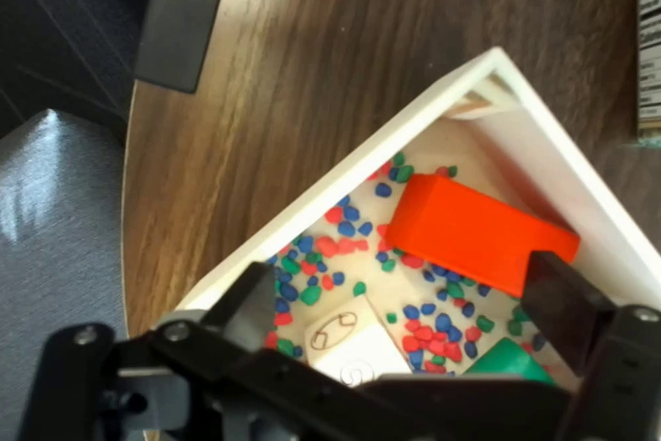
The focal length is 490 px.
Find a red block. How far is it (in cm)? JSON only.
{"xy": [471, 233], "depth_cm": 17.7}
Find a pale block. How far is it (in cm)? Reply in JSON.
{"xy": [357, 342], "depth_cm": 18.3}
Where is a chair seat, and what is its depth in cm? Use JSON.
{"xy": [18, 286], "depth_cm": 85.0}
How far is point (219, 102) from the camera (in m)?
0.20
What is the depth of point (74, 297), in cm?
85.7
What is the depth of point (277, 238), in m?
0.15
